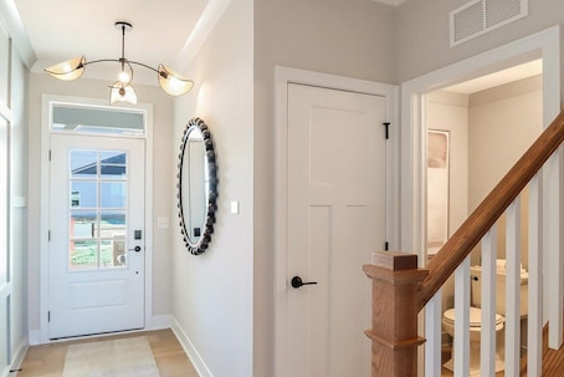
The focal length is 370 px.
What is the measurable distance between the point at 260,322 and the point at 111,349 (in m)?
2.17

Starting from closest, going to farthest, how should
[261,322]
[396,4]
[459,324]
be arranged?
[459,324] < [261,322] < [396,4]

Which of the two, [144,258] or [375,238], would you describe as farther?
[144,258]

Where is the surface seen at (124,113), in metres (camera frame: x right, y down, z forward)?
(-1.74, -0.82, 3.91)

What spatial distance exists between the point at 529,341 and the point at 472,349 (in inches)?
85.6

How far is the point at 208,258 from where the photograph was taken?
2.82 m

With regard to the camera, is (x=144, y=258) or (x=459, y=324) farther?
(x=144, y=258)

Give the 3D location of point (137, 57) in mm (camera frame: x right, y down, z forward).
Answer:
(-1440, -1292, 3530)

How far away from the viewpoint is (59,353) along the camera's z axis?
3232 millimetres

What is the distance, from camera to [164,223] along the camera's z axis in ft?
13.2

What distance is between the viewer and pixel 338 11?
2312 mm

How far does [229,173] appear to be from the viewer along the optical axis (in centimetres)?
243

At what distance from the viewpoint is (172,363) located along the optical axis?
3.11m

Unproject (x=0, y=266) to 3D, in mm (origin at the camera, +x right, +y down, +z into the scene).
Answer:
(-2013, 559, 2443)

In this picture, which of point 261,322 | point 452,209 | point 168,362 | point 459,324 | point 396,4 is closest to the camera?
point 459,324

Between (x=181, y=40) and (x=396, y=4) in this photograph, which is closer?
(x=396, y=4)

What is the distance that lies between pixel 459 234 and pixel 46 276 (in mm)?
3808

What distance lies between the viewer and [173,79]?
258 cm

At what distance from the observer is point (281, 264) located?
6.79 ft

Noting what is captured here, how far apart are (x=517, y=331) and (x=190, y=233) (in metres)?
2.54

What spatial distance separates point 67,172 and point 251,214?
2574 millimetres

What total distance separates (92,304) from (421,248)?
327cm

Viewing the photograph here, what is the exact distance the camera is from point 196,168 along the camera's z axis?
10.2 feet
